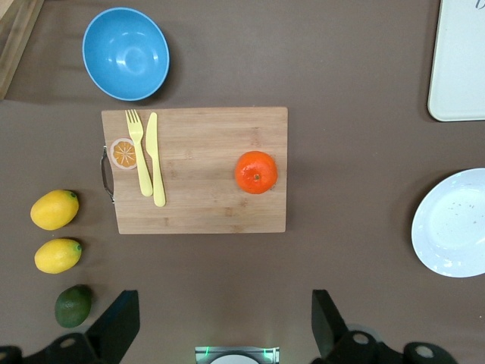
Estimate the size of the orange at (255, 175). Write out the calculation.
Real span ≈ 7.2 cm
Opposite edges: (255, 151), (255, 193)
Apparent span = 193 - 151 = 42 px
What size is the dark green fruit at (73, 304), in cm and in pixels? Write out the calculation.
Real span ≈ 8.0 cm
Opposite edges: (73, 287), (73, 327)
Apparent span = 327 - 287 = 40 px
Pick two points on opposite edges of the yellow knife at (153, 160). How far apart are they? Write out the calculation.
Real span ≈ 16.4 cm
Opposite edges: (149, 117), (159, 206)
Apparent span = sqrt((159 - 149)^2 + (206 - 117)^2) = 90 px
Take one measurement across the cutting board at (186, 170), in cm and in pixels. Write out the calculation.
Real span ≈ 32.2 cm
Opposite edges: (112, 171), (286, 169)
Apparent span = sqrt((286 - 112)^2 + (171 - 169)^2) = 174 px
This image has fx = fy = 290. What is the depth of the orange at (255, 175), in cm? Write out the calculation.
Distance = focal length * real span / apparent span = 290 * 7.2 / 42 = 49.7 cm
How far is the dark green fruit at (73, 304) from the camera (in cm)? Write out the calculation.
Distance = focal length * real span / apparent span = 290 * 8.0 / 40 = 58.0 cm
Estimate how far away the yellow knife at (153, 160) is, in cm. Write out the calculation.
Distance = focal length * real span / apparent span = 290 * 16.4 / 90 = 52.8 cm
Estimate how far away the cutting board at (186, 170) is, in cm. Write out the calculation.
Distance = focal length * real span / apparent span = 290 * 32.2 / 174 = 53.7 cm
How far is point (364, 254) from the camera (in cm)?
60.1
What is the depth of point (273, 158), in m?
0.535
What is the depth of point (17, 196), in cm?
56.8
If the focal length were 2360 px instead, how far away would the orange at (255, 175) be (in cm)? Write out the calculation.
Distance = focal length * real span / apparent span = 2360 * 7.2 / 42 = 404.6 cm
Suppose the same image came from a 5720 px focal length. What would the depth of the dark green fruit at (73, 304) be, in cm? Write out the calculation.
Distance = focal length * real span / apparent span = 5720 * 8.0 / 40 = 1144.0 cm
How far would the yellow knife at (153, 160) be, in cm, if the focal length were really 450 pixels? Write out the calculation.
Distance = focal length * real span / apparent span = 450 * 16.4 / 90 = 82.0 cm
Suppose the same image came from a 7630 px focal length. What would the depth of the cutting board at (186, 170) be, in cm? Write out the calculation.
Distance = focal length * real span / apparent span = 7630 * 32.2 / 174 = 1412.0 cm
